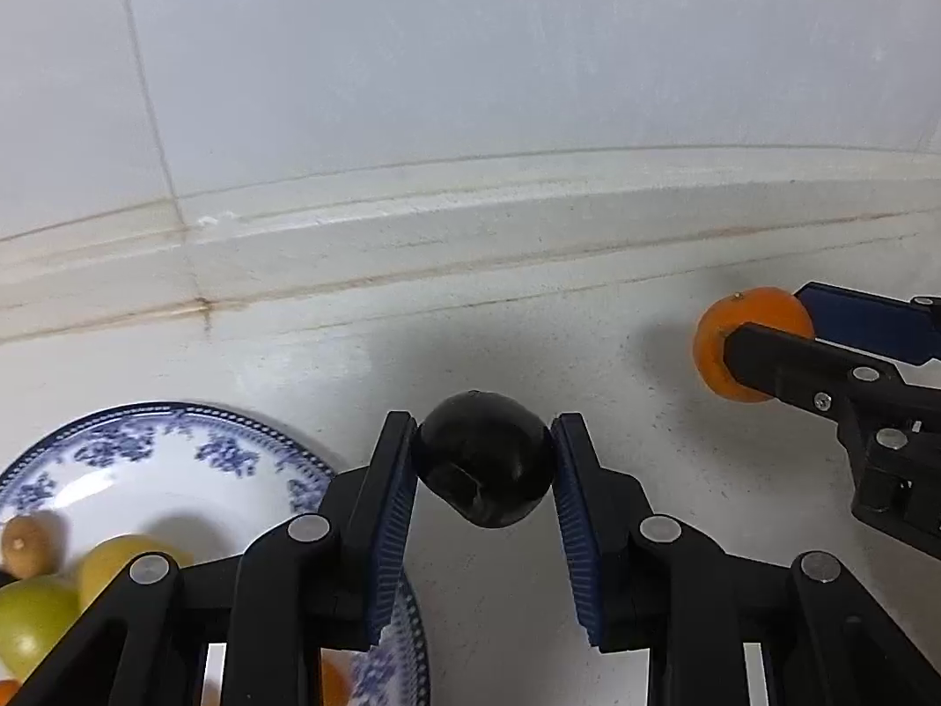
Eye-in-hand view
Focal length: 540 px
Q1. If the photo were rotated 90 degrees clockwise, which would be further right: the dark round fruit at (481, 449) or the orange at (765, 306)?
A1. the orange

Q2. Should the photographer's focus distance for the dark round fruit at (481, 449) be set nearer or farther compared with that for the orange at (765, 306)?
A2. nearer

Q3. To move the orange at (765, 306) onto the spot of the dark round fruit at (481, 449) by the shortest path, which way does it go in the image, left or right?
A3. left

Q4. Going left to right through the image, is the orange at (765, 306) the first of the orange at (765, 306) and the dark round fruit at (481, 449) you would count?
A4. no

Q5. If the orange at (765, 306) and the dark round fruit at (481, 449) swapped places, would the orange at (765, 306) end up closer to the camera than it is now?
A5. yes

